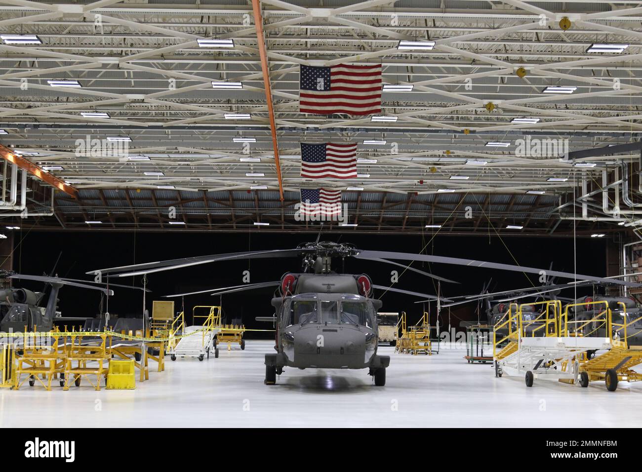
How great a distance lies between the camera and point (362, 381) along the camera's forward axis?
14.0 metres

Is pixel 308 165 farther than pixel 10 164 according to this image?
No

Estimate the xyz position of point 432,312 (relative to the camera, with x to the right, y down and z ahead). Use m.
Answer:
(7.33, 5.06, 44.31)

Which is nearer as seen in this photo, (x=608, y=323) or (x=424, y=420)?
(x=424, y=420)

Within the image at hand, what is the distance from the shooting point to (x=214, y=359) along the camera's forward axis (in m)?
22.2

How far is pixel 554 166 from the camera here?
28.7 meters

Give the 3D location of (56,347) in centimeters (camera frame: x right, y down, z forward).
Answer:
(-484, 204, 1231)

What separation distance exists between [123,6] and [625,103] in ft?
48.8

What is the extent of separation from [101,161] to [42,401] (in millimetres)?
21195

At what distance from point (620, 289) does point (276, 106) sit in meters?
26.6

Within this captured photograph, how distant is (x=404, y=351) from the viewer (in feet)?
96.7

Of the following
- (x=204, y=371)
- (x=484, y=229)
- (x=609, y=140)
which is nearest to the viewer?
(x=204, y=371)

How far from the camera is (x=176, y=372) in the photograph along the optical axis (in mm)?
16391

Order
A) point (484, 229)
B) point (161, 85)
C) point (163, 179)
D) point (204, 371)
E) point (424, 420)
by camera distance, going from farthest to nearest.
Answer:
point (484, 229) > point (163, 179) > point (161, 85) > point (204, 371) > point (424, 420)

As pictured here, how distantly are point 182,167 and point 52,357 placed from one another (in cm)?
2049

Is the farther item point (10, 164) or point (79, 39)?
point (10, 164)

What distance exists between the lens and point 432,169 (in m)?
29.1

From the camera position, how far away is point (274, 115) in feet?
77.0

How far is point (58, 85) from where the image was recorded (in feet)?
64.7

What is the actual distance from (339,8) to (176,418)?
10.0 meters

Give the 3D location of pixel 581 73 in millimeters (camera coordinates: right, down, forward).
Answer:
(7336, -4577, 18984)

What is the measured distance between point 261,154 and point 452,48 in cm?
1241

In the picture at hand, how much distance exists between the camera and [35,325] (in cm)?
2000
